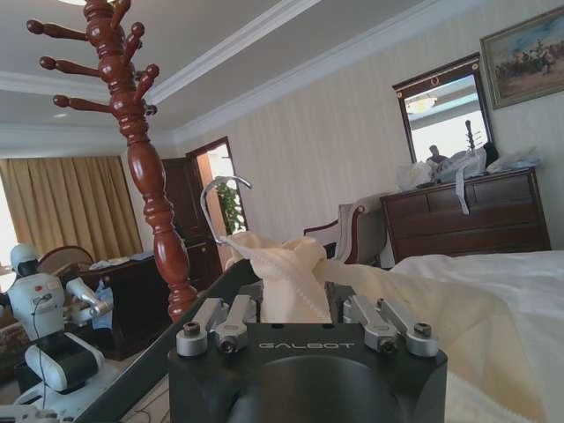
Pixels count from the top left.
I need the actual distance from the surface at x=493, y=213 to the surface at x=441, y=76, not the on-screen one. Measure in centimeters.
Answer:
132.2
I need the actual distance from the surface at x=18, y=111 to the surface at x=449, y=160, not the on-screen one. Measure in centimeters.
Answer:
413.0
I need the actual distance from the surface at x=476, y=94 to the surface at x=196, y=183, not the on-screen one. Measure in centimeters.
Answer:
386.1
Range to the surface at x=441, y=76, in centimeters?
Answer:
306.4
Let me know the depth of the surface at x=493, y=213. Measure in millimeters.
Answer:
2630
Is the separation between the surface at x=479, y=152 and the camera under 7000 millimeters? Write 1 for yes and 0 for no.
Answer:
1
